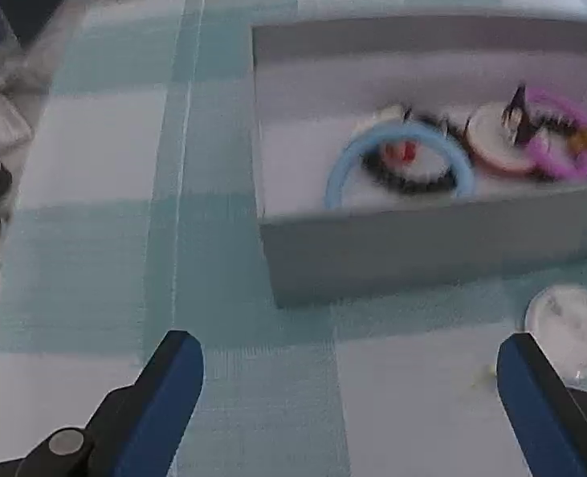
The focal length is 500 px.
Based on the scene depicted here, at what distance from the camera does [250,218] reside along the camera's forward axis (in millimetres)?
211

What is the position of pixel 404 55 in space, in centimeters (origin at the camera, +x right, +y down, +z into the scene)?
(4.8, -8.2, 20.6)

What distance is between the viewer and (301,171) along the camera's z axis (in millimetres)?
220

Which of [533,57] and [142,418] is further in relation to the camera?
[533,57]

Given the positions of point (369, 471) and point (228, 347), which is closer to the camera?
point (369, 471)

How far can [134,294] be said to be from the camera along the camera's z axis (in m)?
0.194

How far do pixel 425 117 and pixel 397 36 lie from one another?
45mm

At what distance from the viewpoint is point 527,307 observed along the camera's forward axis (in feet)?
0.602

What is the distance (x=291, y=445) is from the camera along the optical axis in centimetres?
16.3

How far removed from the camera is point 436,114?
233mm

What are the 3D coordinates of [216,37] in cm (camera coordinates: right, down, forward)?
(-4.8, -11.9, 27.6)

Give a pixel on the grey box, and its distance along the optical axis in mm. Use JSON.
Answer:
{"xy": [476, 234], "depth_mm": 154}

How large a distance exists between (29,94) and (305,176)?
2.938ft

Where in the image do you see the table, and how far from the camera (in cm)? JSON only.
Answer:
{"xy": [267, 474], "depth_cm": 15.8}

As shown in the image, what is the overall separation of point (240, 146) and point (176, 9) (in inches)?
5.29

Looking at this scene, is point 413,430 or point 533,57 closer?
point 413,430

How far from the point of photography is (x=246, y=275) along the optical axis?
19.7 cm

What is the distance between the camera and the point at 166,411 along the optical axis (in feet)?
0.311

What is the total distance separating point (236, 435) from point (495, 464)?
0.093 metres
